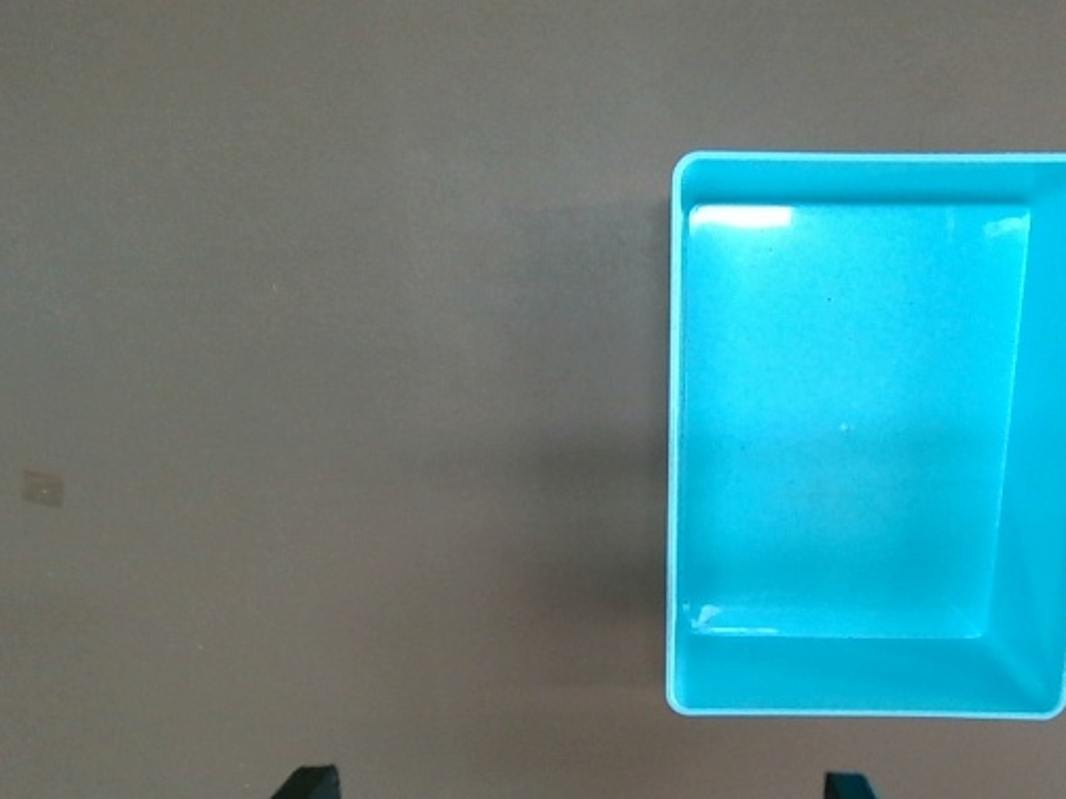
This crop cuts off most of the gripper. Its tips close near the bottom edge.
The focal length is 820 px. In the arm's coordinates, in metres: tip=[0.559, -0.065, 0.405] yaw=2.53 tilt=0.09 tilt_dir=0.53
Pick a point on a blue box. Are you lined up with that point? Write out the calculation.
Blue box: at (895, 322)
Going straight down, the gripper lands at: (643, 468)
Error right in the image ~ 0.166 m
Error up in the image ~ 0.096 m
Image right, in the arm's axes = (cos(yaw), sin(yaw)) = (cos(2.53), sin(2.53)) = (-0.819, 0.574)
Image up, in the arm's axes = (-sin(yaw), cos(yaw)) = (-0.574, -0.819)
Move = error right * image right + error up * image up = 0.166 * (-0.819, 0.574) + 0.096 * (-0.574, -0.819) = (-0.191, 0.017) m
New position = tip + move = (0.559, -0.065) + (-0.191, 0.017) = (0.368, -0.048) m
Length of the move = sqrt((-0.191)**2 + 0.017**2) = 0.192 m
Lined up (within 0.02 m)? 0.192 >= 0.02, so no
